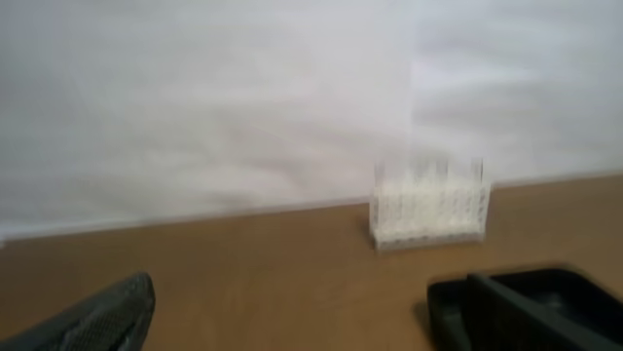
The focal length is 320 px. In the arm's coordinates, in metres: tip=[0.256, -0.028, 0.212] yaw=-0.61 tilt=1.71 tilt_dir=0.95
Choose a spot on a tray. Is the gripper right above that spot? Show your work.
Tray: pixel (575, 301)
Where the gripper would land: below the image
Gap right in the image ≈ 0.288 m
Gap up in the image ≈ 0.220 m
Image right, in the arm's axes = (cos(yaw), sin(yaw)) = (cos(-0.61), sin(-0.61)) = (0.820, -0.573)
Image up, in the arm's axes = (-sin(yaw), cos(yaw)) = (0.573, 0.820)
Move = gap right × image right + gap up × image up = 0.288 × (0.820, -0.573) + 0.220 × (0.573, 0.820) = (0.362, 0.015) m
Goal = tip + move = (0.256, -0.028) + (0.362, 0.015) = (0.618, -0.013) m
Distance to move = √(0.362² + 0.015²) = 0.362 m
Lined up (within 0.02 m)? 0.362 ≥ 0.02, so no
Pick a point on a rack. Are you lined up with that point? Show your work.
Rack: pixel (427, 204)
Where the gripper would land: below the image
Gap right in the image ≈ 0.165 m
Gap up in the image ≈ 0.361 m
Image right, in the arm's axes = (cos(yaw), sin(yaw)) = (cos(-0.61), sin(-0.61)) = (0.820, -0.573)
Image up, in the arm's axes = (-sin(yaw), cos(yaw)) = (0.573, 0.820)
Move = gap right × image right + gap up × image up = 0.165 × (0.820, -0.573) + 0.361 × (0.573, 0.820) = (0.342, 0.201) m
Goal = tip + move = (0.256, -0.028) + (0.342, 0.201) = (0.598, 0.173) m
Distance to move = √(0.342² + 0.201²) = 0.397 m
Lined up (within 0.02 m)? 0.397 ≥ 0.02, so no
